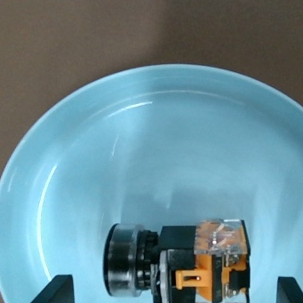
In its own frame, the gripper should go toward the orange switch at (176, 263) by 0.002 m right and 0.020 m up.
